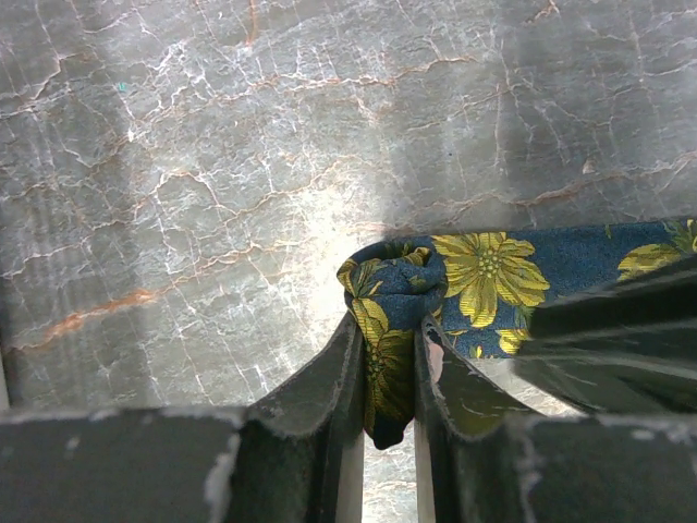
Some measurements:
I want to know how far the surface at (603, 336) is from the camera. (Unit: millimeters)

About 112 mm.

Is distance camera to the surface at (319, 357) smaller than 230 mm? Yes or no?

Yes.

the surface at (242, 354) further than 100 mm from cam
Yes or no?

Yes.

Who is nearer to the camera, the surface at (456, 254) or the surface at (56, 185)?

The surface at (456, 254).

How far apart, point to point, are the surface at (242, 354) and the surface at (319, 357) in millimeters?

About 104 mm.

